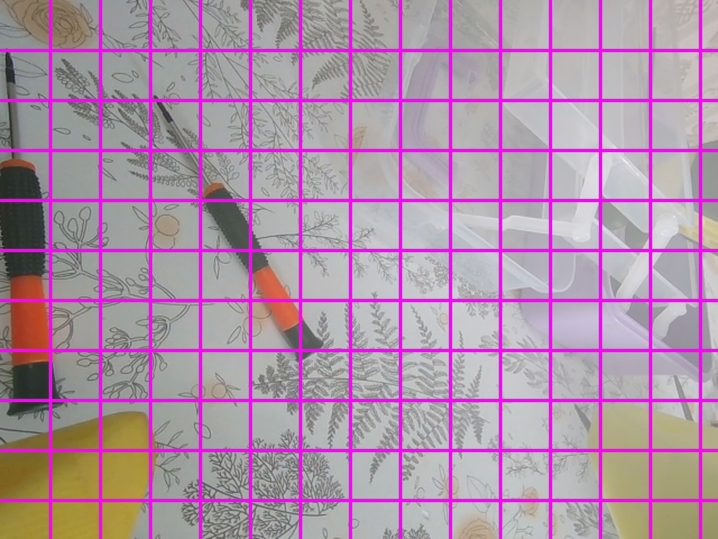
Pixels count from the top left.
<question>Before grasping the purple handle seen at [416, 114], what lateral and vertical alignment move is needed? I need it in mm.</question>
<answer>36 mm right and 36 mm up</answer>
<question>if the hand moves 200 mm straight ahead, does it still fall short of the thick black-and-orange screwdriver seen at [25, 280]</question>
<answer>Nope</answer>
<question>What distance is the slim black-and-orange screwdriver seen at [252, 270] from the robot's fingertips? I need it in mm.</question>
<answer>About 135 mm</answer>
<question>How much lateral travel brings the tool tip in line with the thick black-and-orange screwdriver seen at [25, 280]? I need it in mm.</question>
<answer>126 mm left</answer>
